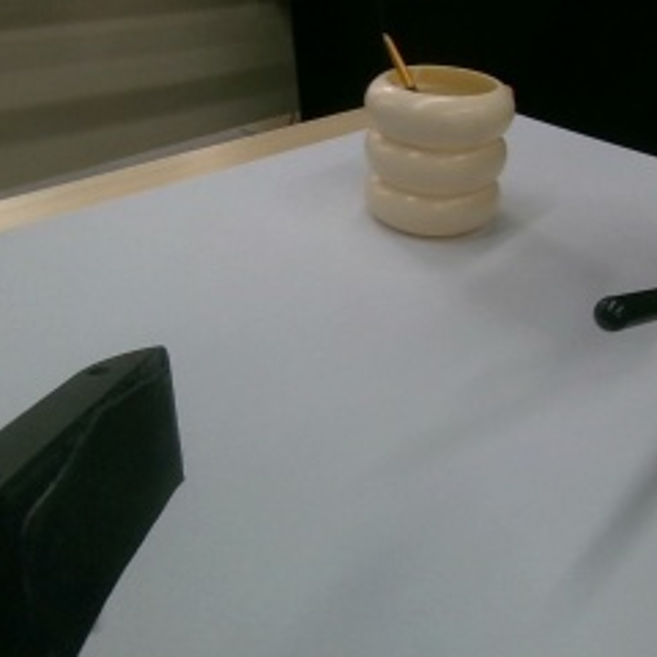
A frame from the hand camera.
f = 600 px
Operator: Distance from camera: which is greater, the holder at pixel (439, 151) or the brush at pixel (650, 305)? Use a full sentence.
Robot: Checking the holder at pixel (439, 151) against the brush at pixel (650, 305), the farther from the camera turns out to be the holder.
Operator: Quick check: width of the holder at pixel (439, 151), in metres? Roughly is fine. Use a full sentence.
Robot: To fit around the holder at pixel (439, 151), the fingers should spread 0.10 metres.
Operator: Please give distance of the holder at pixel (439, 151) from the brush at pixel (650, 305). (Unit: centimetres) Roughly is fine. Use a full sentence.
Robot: A straight line from the holder at pixel (439, 151) to the brush at pixel (650, 305) would be 22 centimetres long.
